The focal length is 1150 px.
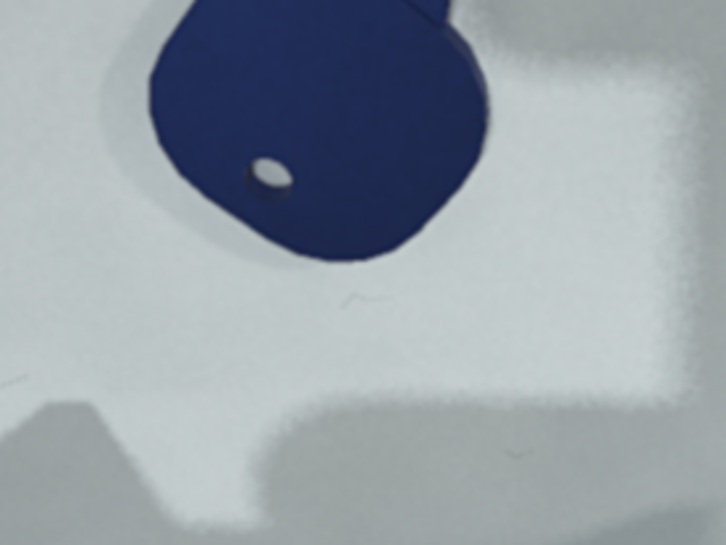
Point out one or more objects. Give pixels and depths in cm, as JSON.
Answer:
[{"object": "key", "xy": [368, 40], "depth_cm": 9.1}]

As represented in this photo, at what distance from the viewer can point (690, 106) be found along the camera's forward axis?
9.3 cm

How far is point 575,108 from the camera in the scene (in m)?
0.095

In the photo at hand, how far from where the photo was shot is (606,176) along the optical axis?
98 millimetres

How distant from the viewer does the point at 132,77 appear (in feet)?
0.329

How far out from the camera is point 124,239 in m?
0.109
